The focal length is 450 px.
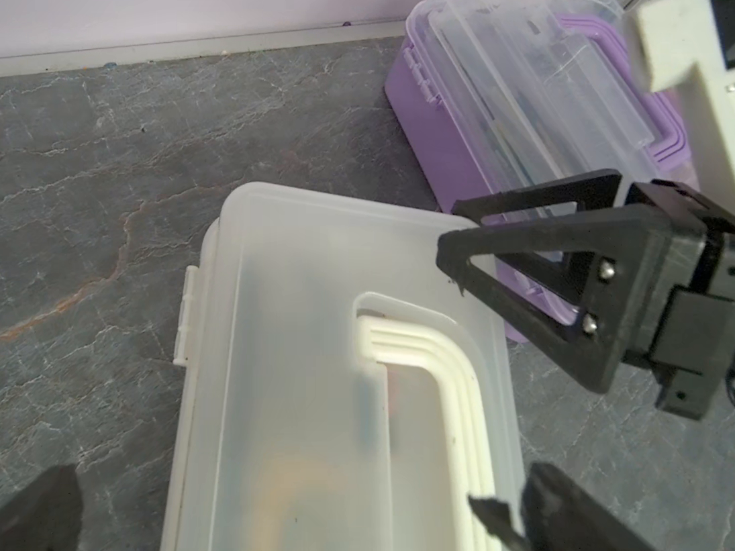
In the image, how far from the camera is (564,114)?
0.32 meters

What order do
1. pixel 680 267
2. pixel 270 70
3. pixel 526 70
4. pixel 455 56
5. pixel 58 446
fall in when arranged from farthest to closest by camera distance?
pixel 270 70 > pixel 455 56 > pixel 526 70 > pixel 58 446 > pixel 680 267

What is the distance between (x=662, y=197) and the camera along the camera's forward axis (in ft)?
0.64

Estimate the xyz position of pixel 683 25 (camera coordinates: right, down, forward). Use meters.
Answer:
(0.110, -0.084, 0.176)

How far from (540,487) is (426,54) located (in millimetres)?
340

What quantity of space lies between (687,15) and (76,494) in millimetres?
233

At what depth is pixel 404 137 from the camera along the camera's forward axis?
0.43 meters

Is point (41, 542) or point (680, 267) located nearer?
point (41, 542)

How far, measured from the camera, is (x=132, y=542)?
0.25 m

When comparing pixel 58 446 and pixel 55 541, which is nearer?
pixel 55 541

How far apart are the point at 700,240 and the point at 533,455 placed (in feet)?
0.78

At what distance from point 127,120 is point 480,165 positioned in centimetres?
27.5

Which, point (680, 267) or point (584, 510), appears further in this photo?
point (680, 267)

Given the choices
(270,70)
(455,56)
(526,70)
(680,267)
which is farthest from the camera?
(270,70)

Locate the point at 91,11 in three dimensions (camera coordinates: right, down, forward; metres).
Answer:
(-0.228, -0.205, 0.325)

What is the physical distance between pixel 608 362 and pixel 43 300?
1.006 ft

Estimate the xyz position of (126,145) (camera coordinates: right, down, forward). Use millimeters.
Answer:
(-189, -96, 321)

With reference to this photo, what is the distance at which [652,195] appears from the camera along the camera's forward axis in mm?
196

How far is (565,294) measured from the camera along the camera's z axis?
20.6 centimetres

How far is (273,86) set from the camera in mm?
391

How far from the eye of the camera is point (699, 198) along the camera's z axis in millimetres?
198

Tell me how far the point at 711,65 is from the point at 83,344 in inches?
13.16

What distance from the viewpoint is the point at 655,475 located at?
397 millimetres
